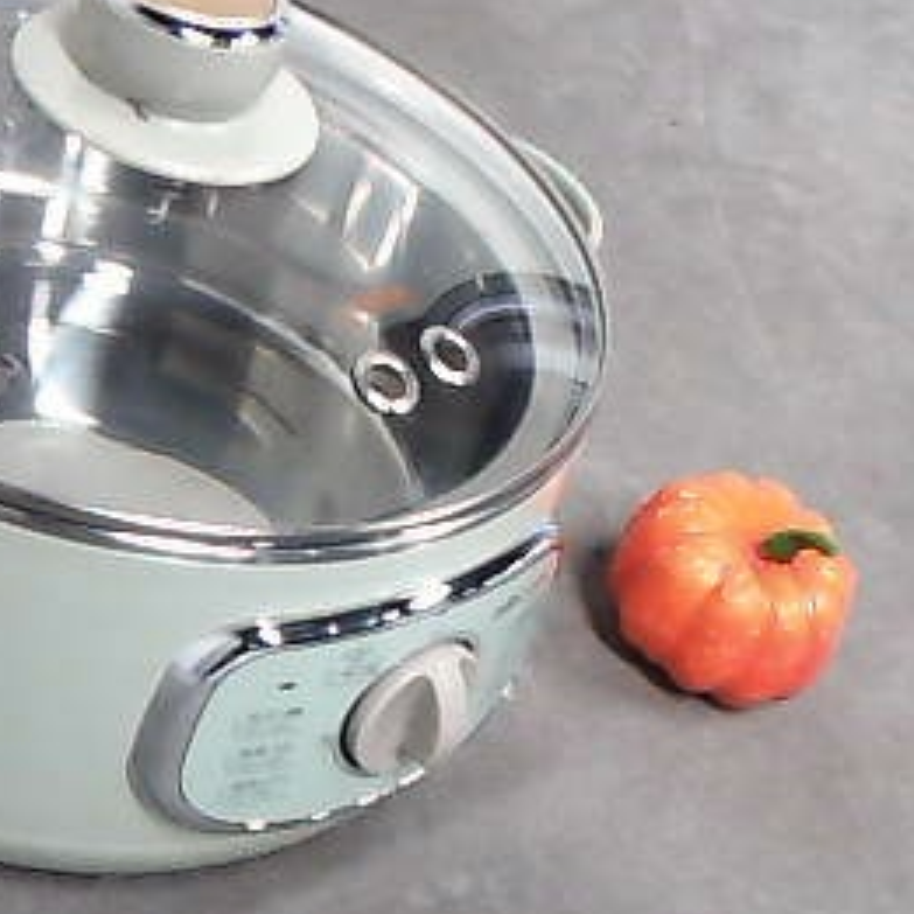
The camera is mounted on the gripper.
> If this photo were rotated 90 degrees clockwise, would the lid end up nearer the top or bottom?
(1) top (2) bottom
1
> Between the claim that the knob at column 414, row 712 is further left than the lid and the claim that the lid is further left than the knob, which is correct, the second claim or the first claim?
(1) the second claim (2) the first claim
1
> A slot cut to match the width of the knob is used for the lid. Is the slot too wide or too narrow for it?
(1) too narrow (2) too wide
1
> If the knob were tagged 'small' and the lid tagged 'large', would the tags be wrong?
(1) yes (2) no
2
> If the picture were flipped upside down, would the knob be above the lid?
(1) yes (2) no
1
